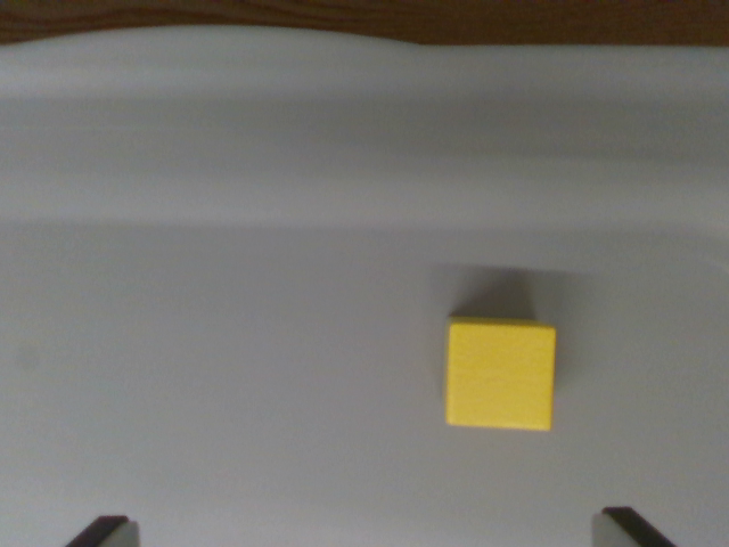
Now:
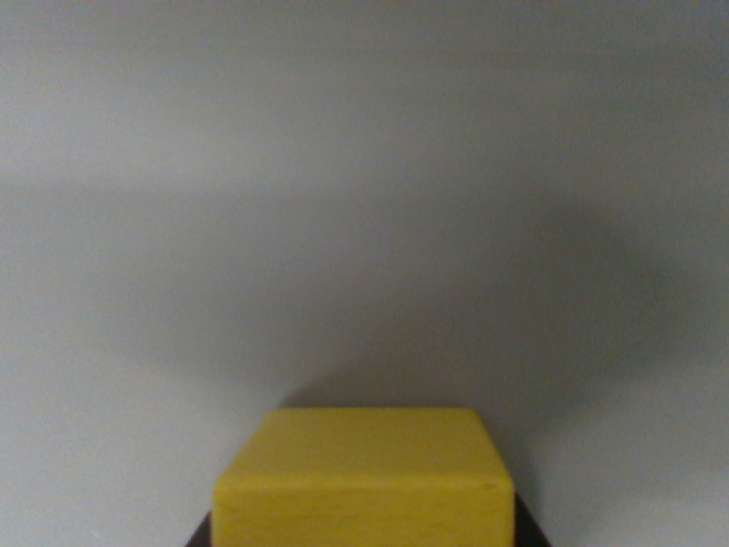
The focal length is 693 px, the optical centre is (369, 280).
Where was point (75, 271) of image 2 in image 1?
[347, 266]
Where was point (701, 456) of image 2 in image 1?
[614, 336]
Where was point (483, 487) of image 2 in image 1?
[529, 327]
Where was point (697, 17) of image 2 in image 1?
[603, 157]
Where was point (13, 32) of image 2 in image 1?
[323, 167]
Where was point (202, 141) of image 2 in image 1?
[402, 210]
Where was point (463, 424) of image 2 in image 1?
[516, 321]
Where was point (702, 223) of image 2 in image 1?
[609, 239]
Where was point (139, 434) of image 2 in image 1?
[374, 335]
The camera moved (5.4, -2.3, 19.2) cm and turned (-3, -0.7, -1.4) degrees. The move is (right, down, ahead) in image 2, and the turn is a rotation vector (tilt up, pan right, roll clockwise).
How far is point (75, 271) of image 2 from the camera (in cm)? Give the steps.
In image 1: (347, 266)
Lens distortion: small
Corrected for the turn = (347, 266) rotated by (3, 0.7, 1.4) degrees = (356, 229)
Parallax in x = 356 - 75 = 281 px
Pixels from centre = 356 - 369 = -13 px
Depth = (focal length * move right - pixels from centre * move ahead) / parallax = (693 * 5.4 - (-13) * 19.2) / 281 = (3742.2 - (-249.6)) / 281 = 3991.8 / 281 = 14.2 cm
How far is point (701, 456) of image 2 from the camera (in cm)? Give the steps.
In image 1: (614, 336)
Lens distortion: small
Corrected for the turn = (614, 336) rotated by (3, 0.7, 1.4) degrees = (622, 306)
Parallax in y = 306 - 456 = -150 px
Pixels from centre = 306 - 280 = 26 px
Depth = (focal length * move down - pixels from centre * move ahead) / parallax = (693 * (-2.3) - 26 * 19.2) / (-150) = (-1593.9 - 499.2) / (-150) = -2093.1 / (-150) = 14.0 cm
